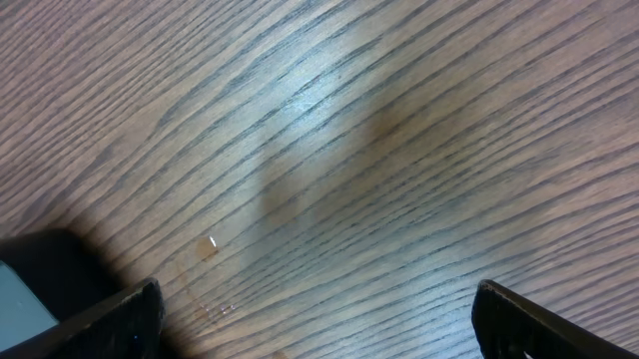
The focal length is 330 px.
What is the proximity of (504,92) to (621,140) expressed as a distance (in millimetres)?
58

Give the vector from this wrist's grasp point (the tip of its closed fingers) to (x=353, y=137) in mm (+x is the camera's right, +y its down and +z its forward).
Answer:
(19, -55, 65)

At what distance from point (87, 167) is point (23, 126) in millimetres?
41

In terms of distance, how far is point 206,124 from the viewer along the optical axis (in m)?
0.166

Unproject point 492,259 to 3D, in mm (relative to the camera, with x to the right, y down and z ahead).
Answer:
(91, 42, 166)

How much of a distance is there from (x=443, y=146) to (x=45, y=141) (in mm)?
213

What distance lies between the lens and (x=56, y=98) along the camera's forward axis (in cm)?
17.2

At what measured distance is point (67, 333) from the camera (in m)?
0.062

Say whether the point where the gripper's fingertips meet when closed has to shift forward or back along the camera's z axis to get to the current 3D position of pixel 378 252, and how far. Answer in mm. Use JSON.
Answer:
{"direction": "forward", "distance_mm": 77}

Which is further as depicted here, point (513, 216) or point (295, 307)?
point (295, 307)

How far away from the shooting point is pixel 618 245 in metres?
0.158

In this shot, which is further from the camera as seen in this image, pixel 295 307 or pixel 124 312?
pixel 295 307

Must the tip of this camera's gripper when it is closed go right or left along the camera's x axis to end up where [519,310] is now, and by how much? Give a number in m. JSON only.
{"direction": "right", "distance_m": 0.047}

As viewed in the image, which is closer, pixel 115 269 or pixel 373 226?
pixel 373 226

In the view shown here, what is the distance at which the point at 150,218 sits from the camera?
7.15 inches

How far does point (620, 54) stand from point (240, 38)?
0.170 m

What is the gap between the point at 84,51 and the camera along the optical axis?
16.5cm

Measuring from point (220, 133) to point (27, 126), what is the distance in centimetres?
11.1

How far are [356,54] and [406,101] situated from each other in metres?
0.032

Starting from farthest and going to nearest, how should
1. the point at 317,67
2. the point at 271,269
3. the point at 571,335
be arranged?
the point at 271,269 → the point at 317,67 → the point at 571,335

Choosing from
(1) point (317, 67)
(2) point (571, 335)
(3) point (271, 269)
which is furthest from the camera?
(3) point (271, 269)

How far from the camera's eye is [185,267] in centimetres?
18.6

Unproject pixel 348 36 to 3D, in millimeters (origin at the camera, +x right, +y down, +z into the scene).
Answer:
(15, -66, 150)

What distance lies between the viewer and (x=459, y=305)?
0.568ft

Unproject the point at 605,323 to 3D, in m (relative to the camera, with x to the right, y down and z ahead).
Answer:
(0.150, 0.076, 0.167)

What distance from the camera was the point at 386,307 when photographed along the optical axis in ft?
0.584

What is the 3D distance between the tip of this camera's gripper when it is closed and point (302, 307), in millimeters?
97
